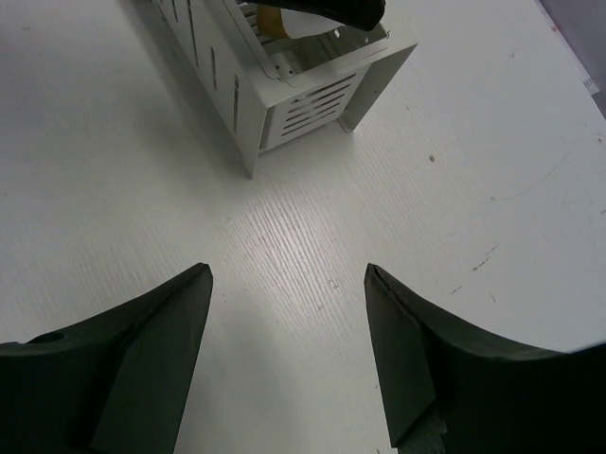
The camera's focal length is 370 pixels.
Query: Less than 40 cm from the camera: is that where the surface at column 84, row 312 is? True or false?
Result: true
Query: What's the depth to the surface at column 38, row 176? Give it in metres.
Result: about 0.292 m
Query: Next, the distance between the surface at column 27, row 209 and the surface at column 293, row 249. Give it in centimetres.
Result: about 21.2 cm
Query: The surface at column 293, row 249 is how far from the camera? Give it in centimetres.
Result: about 32.0 cm
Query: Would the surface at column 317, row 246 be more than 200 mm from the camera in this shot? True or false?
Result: true
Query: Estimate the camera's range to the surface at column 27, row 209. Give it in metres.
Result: about 0.287 m
